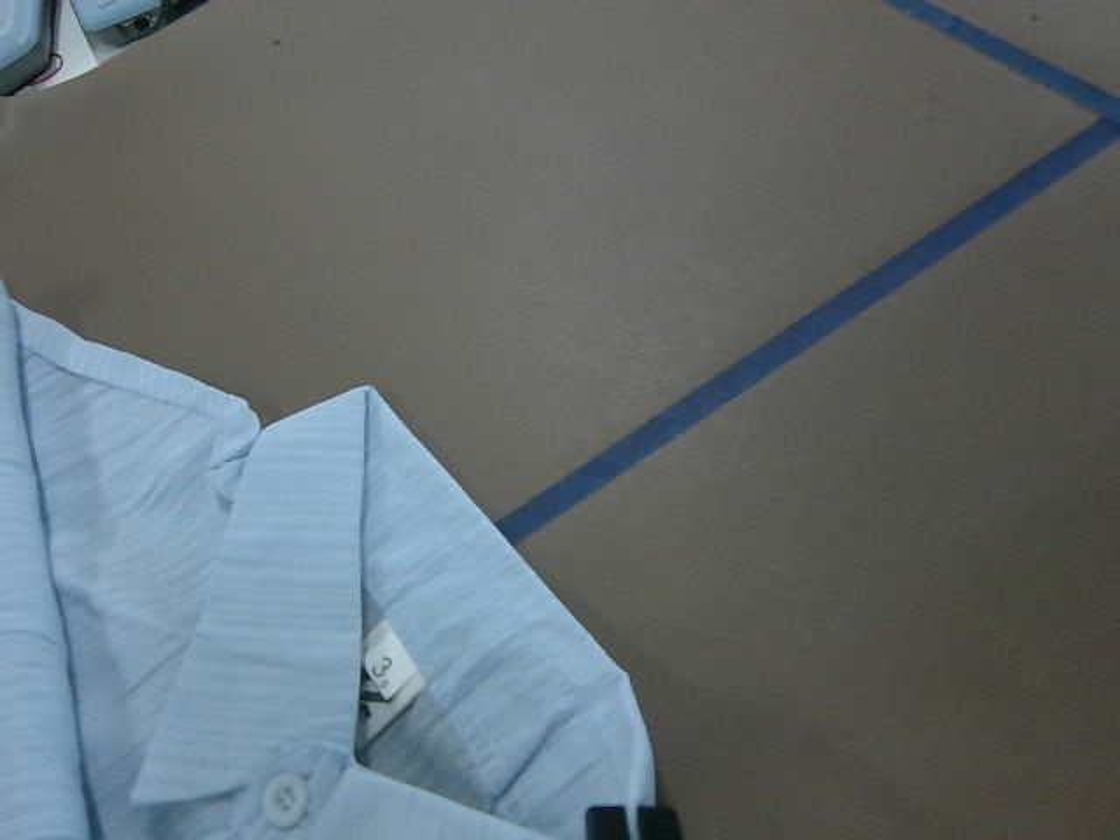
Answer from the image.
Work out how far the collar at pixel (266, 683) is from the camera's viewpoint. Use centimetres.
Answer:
21.2 centimetres
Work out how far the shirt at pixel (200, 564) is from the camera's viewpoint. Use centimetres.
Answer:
25.8 centimetres
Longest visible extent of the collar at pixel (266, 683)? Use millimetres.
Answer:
117 millimetres
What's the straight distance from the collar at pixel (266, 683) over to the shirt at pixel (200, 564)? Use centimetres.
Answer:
6.4 centimetres
